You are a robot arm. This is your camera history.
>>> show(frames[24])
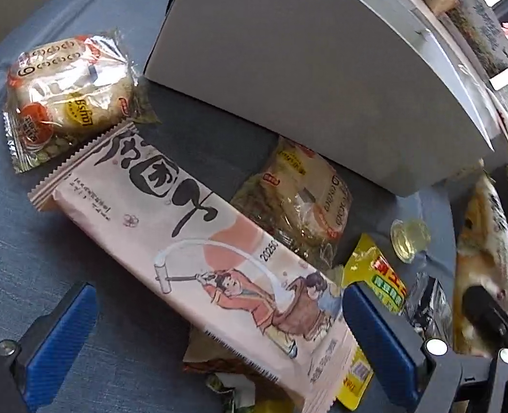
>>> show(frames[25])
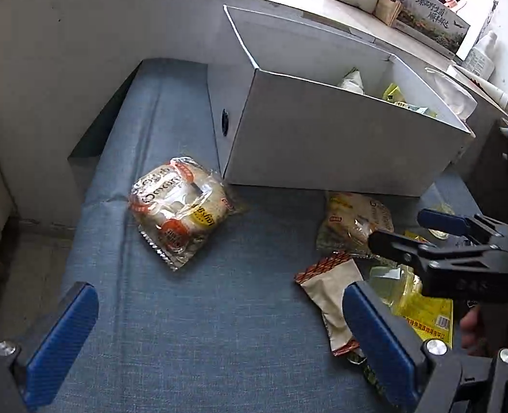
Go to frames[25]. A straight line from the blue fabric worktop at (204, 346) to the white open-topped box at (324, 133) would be 7.8in long.
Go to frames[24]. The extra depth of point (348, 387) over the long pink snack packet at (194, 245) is 2.1in.
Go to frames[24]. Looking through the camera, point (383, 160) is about 9.7in away.
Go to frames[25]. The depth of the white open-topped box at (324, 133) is 10.0in.
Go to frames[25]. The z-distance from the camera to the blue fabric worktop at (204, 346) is 7.4in.
